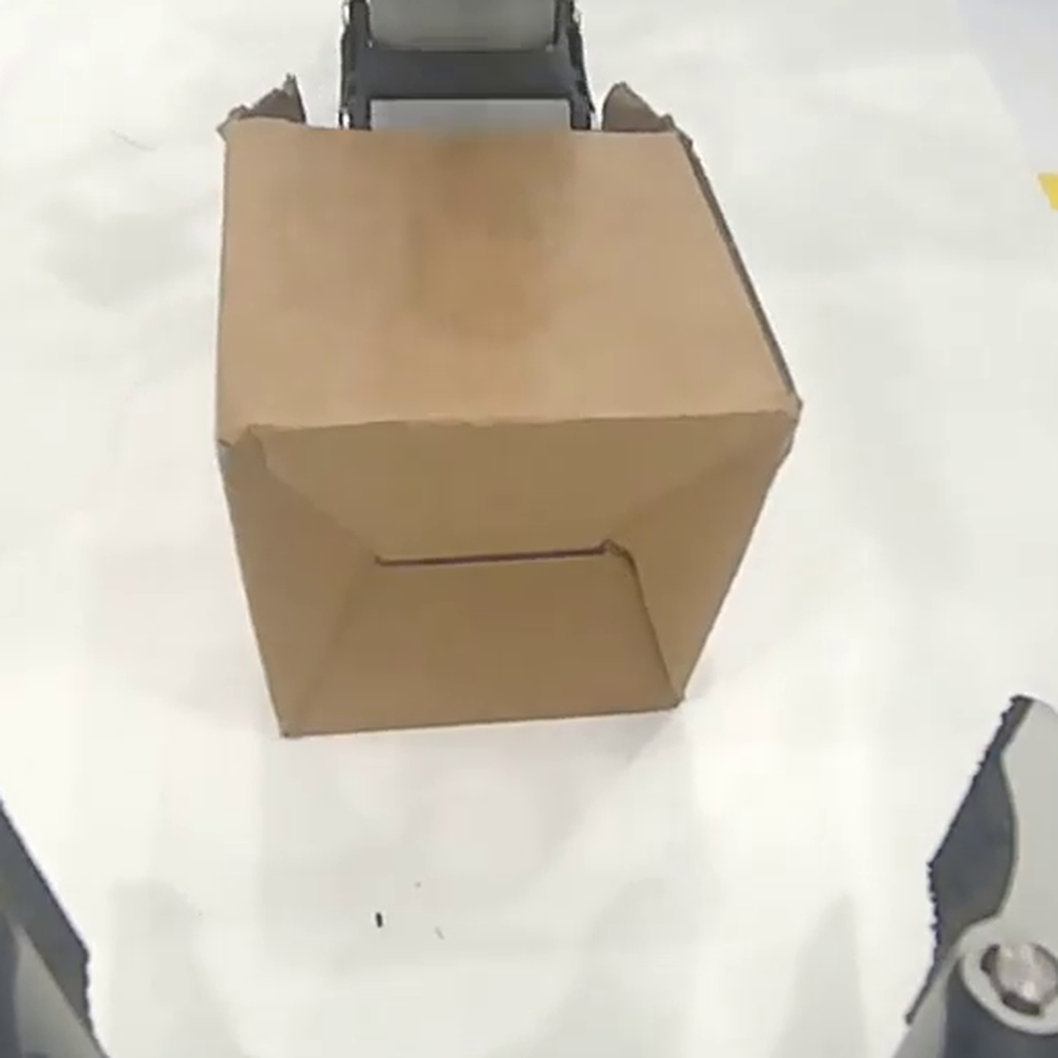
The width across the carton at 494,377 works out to 8.0 cm.
